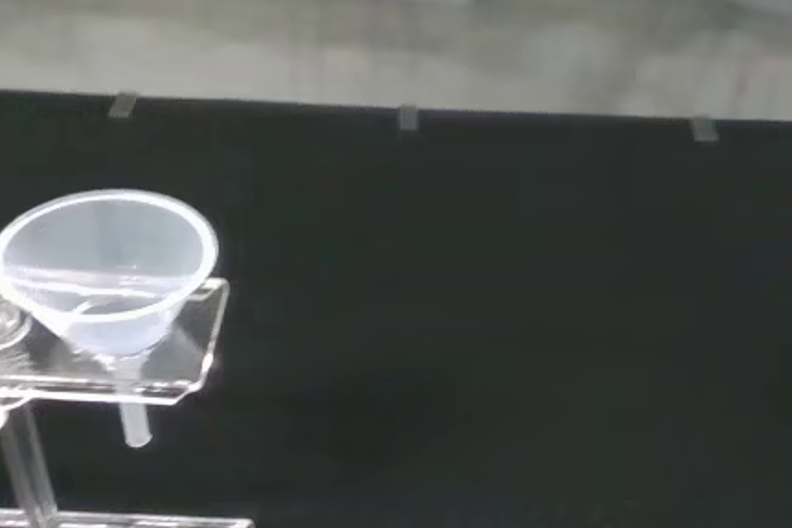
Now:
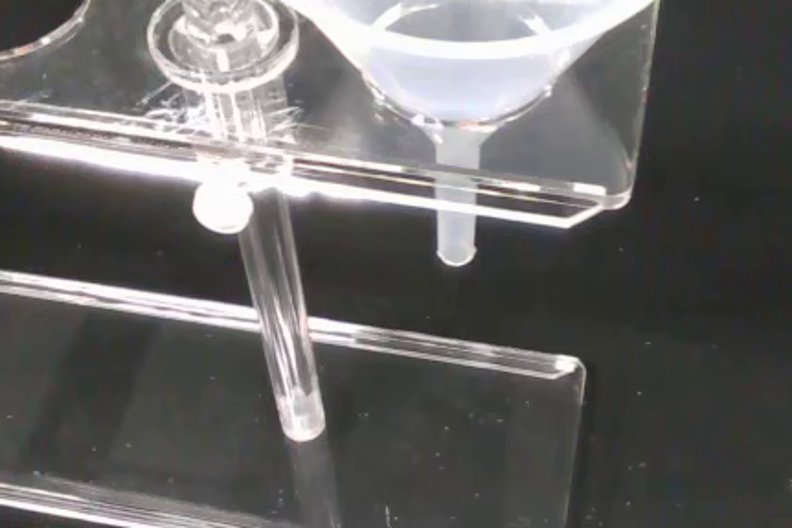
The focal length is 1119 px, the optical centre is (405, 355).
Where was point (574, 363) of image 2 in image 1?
[247, 523]
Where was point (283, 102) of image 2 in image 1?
[21, 353]
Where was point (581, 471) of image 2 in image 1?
out of view
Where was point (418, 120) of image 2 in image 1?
[98, 357]
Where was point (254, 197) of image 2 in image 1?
[10, 411]
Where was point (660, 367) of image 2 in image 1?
[305, 522]
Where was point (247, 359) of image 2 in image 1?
out of view
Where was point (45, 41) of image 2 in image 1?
out of view
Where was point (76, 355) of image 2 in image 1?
out of view
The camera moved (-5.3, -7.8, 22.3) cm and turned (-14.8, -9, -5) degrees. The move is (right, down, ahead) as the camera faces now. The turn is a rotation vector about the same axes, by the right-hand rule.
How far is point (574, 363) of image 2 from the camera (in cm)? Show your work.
In image 1: (247, 523)
Lens distortion: small
With the camera's turn undone = (247, 523) rotated by (14.8, 9, 5) degrees = (424, 225)
Shift in x = 424 - 574 = -150 px
Pixels from centre = 424 - 405 = 19 px
Depth = (focal length * move right - pixels from centre * move ahead) / shift = (1119 * (-5.3) - 19 * 22.3) / (-150) = (-5930.7 - 423.7) / (-150) = -6354.4 / (-150) = 42.4 cm
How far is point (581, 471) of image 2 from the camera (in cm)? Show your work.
In image 1: out of view, so can't triangulate
Depth ~ 40.4 cm
